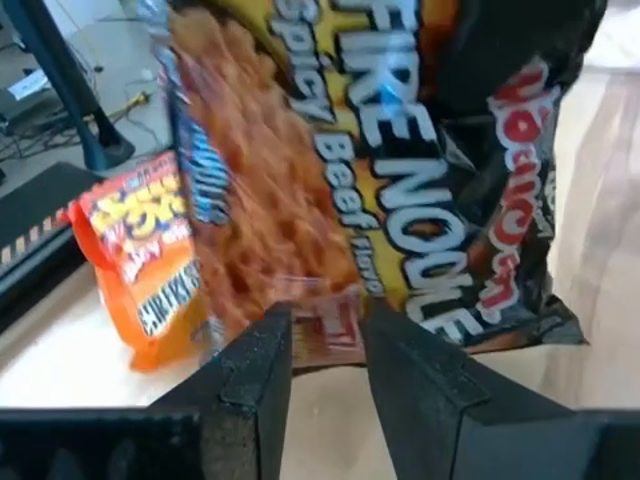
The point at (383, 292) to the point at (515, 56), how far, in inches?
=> ~2.3 in
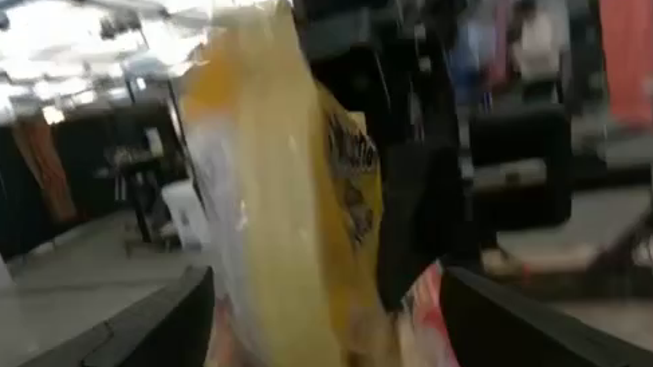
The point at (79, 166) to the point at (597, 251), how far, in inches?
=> ~209.9 in
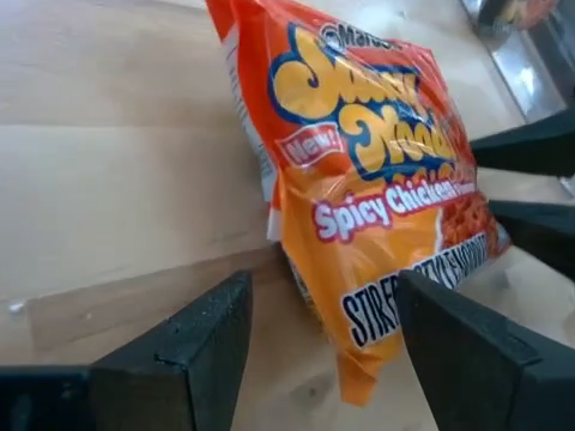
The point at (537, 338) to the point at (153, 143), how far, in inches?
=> ~4.3 in
